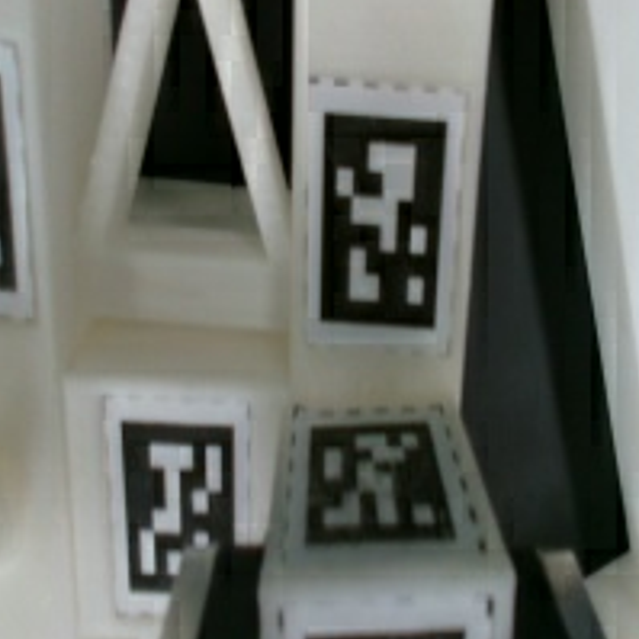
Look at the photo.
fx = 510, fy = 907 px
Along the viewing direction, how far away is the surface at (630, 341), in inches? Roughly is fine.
6 inches
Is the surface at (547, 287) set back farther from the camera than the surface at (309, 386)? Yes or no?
yes
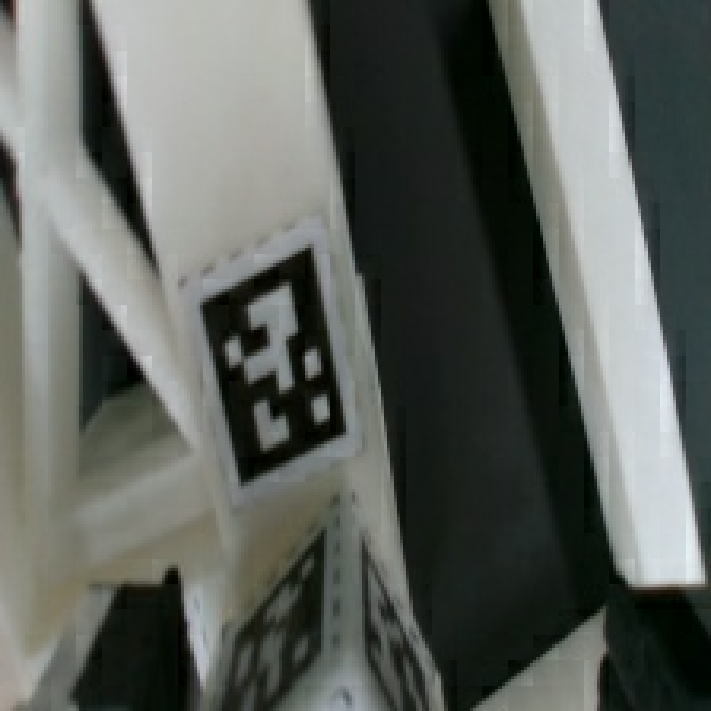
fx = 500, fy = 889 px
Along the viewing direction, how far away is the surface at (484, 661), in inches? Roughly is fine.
8 inches
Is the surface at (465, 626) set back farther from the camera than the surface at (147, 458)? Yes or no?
yes
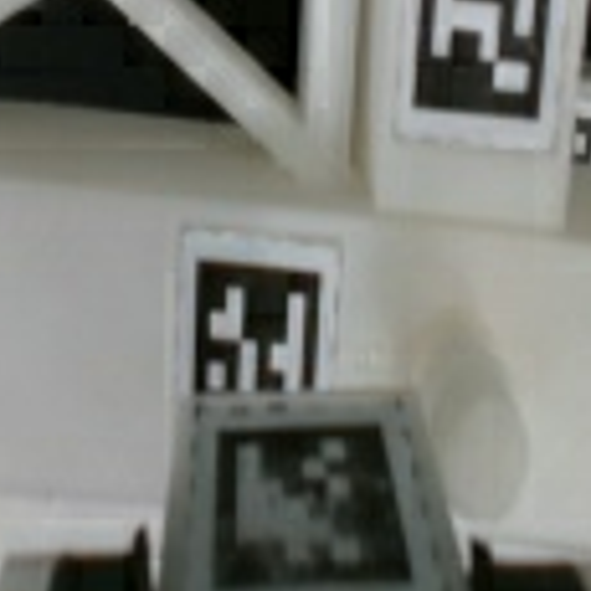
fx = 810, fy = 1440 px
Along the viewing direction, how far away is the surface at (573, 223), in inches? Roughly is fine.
5 inches
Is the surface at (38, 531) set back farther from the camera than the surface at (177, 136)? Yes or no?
yes
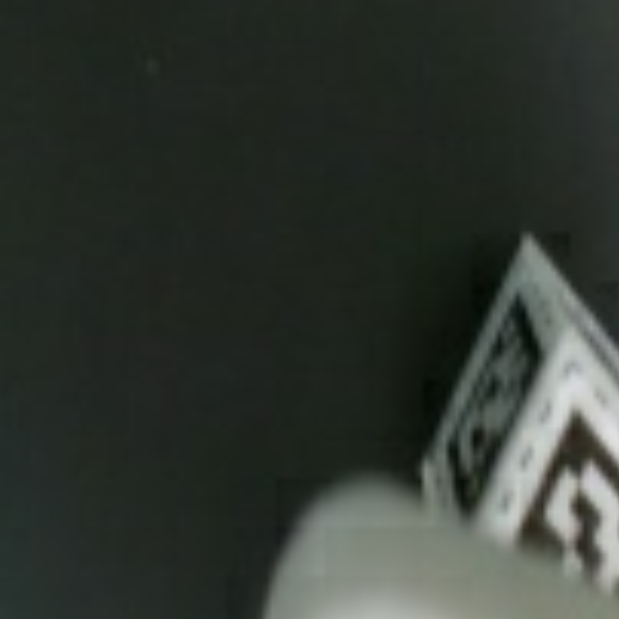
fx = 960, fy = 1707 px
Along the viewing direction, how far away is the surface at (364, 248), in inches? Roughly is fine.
6 inches
